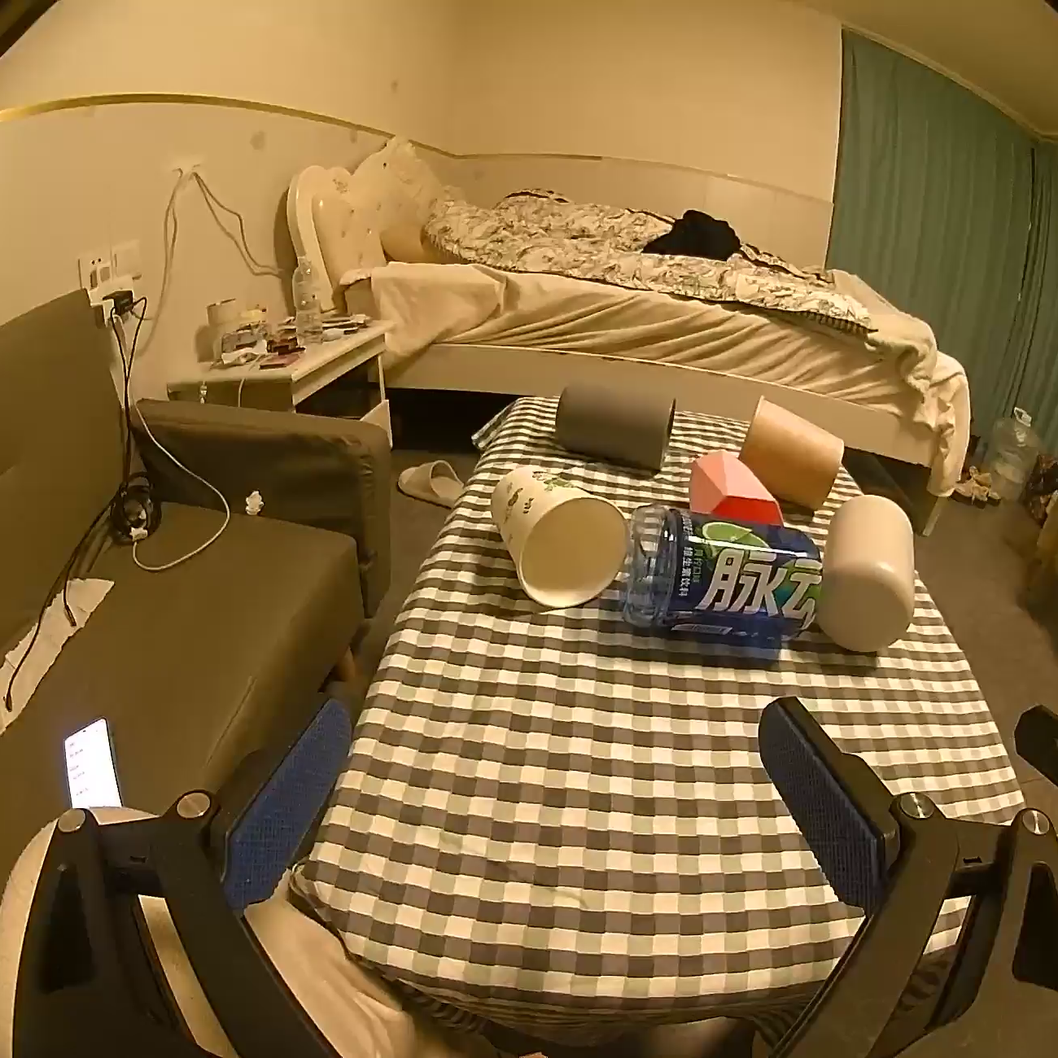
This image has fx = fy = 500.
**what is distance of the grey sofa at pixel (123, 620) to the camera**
Depth: 49.7 cm.

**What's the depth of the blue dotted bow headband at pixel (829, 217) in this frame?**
I'd need a view that shows the blue dotted bow headband, and this one doesn't.

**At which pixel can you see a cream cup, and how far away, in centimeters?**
(867, 573), 25.3 cm

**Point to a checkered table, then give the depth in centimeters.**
(573, 774), 21.3 cm

